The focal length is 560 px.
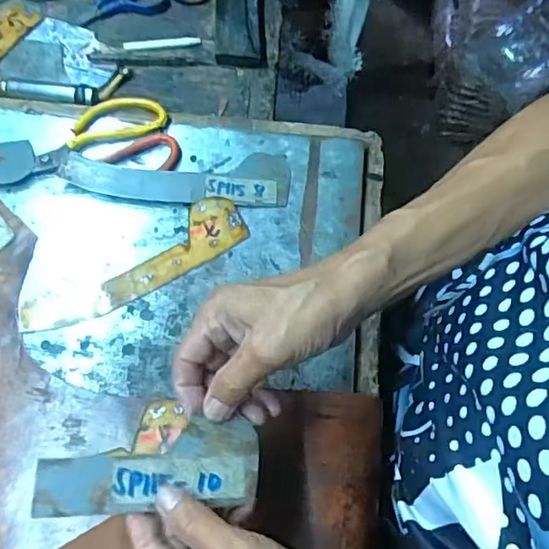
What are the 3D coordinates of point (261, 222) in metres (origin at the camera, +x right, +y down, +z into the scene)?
(-0.012, -0.048, 0.514)

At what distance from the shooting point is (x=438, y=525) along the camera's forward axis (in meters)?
0.378

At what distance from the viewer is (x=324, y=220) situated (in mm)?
518

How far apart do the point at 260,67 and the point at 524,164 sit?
371 millimetres

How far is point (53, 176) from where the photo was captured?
52.1 cm

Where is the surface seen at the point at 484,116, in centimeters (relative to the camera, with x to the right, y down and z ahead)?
(61.3, -46.0, 166.2)

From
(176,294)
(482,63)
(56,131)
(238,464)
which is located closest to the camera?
(238,464)

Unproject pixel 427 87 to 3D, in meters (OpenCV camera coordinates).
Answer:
(0.479, -0.584, 1.775)

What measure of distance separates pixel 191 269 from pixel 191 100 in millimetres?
215

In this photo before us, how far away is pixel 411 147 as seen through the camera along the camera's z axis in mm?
1758

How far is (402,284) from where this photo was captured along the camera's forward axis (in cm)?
35.6

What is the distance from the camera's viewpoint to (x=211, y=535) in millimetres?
296

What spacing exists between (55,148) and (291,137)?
0.227 m

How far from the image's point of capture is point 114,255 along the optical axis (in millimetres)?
498

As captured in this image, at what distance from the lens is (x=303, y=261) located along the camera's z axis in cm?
50.1

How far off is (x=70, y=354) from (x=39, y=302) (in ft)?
0.179

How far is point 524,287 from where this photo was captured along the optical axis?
312 millimetres

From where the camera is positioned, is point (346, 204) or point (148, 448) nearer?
point (148, 448)

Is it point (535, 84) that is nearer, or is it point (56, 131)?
point (56, 131)

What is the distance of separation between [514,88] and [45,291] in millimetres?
1508

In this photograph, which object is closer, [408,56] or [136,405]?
[136,405]

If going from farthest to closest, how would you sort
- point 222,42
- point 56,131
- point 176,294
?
point 222,42, point 56,131, point 176,294

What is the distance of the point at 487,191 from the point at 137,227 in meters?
0.299
